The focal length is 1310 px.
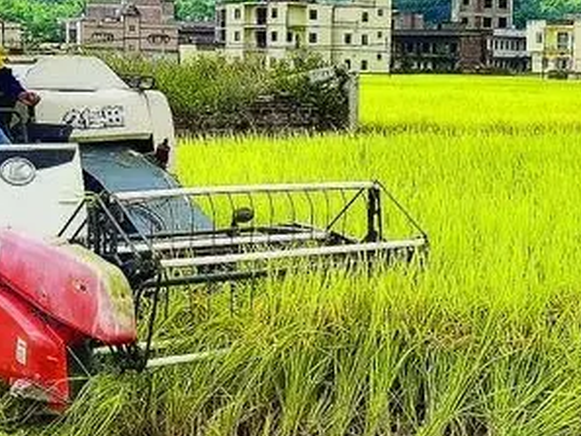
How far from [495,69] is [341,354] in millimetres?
63338

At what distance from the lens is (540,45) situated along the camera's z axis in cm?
7409

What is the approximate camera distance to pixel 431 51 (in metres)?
73.1

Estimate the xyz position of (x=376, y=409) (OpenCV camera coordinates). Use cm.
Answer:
(30, 66, 456)

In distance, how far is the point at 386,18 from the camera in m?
68.3

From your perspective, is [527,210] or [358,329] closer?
[358,329]

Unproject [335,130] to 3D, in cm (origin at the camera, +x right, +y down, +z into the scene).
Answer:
(57, -112, 1665)

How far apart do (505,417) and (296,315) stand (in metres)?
0.84

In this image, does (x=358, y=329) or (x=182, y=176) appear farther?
(x=182, y=176)

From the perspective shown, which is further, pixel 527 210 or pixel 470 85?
pixel 470 85

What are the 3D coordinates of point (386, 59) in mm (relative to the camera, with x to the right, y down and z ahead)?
(5032, -8344, 68466)

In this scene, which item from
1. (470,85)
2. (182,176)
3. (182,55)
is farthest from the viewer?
(470,85)

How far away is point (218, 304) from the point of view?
519 cm

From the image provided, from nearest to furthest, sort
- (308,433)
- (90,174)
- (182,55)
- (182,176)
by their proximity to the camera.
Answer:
1. (308,433)
2. (90,174)
3. (182,176)
4. (182,55)

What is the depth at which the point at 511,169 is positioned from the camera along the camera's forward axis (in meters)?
10.3

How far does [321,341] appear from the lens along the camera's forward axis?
471 centimetres

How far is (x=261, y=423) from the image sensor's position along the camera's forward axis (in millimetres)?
4718

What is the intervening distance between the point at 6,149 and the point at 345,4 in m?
62.9

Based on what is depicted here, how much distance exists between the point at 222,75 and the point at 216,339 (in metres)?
12.4

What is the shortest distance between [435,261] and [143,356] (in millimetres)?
1582

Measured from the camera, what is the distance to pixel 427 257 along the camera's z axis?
5.47 meters

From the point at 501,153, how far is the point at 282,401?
24.5ft

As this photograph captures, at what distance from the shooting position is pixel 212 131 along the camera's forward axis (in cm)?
1618
